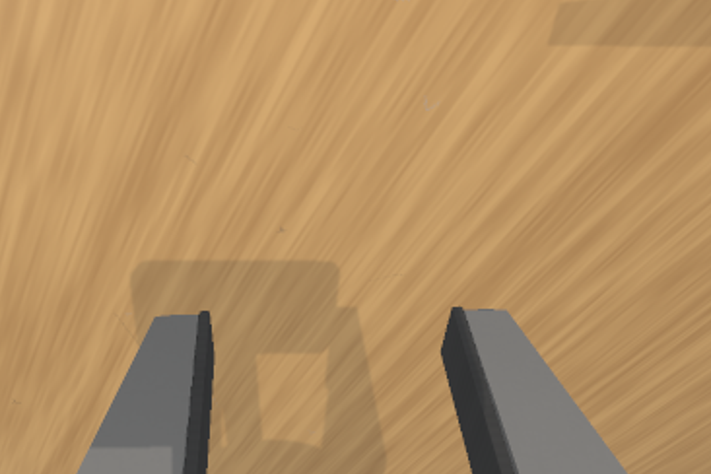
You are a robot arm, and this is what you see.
1. Robot, how far forward along the gripper's axis is the spot at (325, 333) from your fingertips?
11.5 cm.
2. Sideways adjustment for the spot at (51, 187)?
8.8 cm to the left.
3. What's the camera's distance to the spot at (51, 187)?
23.2 cm.
